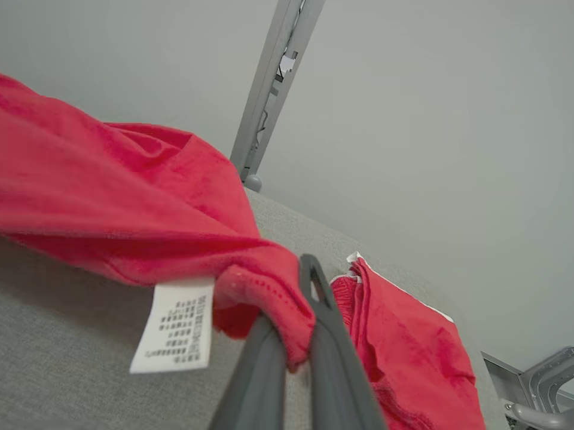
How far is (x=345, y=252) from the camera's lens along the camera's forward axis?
367mm

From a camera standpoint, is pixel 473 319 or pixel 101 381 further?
pixel 473 319

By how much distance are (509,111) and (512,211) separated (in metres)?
0.21

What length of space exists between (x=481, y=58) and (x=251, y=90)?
1.342ft

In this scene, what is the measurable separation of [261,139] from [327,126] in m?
0.14

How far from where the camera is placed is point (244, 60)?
1.883 feet

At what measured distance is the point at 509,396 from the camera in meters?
0.79

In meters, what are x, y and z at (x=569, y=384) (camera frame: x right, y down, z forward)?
(0.838, 0.499, 0.779)

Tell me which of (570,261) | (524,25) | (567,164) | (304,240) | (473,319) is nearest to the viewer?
(304,240)

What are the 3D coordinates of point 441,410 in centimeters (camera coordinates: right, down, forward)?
(10.7, 13.6, 18.9)

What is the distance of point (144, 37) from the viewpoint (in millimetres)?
588

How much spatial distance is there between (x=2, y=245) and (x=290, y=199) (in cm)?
55.7

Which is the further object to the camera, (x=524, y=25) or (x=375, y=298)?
(x=524, y=25)

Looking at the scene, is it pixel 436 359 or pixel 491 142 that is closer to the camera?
pixel 436 359

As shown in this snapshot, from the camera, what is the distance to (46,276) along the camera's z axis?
0.18 meters

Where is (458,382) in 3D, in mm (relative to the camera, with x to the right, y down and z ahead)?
(150, 147, 241)

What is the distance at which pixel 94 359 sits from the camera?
159 millimetres

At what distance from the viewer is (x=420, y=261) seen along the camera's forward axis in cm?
70.9

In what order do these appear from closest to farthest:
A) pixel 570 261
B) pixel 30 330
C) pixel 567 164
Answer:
pixel 30 330
pixel 567 164
pixel 570 261

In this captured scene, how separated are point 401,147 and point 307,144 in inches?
7.47

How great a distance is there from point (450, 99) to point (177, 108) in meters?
0.54

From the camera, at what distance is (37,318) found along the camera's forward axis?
0.16 m

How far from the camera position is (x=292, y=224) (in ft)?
1.21
